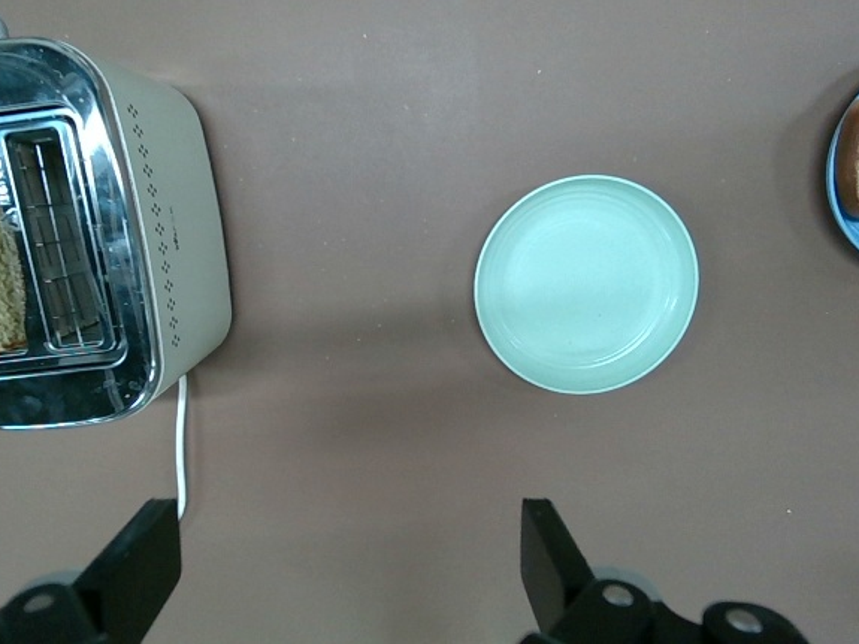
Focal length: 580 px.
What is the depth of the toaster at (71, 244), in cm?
36.3
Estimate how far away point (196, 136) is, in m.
0.489
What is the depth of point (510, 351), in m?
0.538
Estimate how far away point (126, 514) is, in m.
0.599
